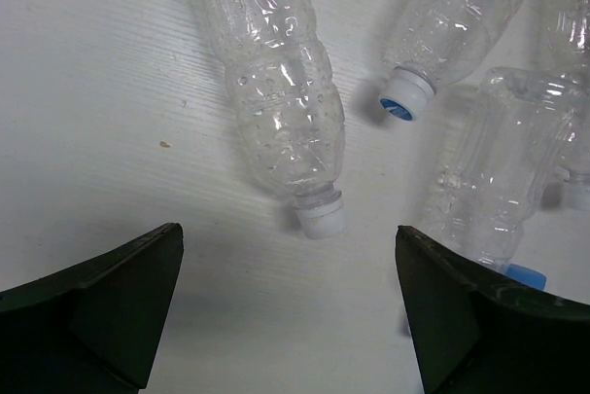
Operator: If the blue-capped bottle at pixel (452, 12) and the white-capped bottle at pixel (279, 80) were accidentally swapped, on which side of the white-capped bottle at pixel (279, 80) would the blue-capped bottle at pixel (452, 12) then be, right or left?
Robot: left
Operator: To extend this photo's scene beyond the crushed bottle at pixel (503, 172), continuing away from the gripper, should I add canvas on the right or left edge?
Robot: right
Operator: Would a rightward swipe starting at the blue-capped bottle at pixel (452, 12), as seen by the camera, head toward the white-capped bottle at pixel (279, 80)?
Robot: no
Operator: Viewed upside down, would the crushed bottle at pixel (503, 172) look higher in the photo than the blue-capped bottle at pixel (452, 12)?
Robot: yes
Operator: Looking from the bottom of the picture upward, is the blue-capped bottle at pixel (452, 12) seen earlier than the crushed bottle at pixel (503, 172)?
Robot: no
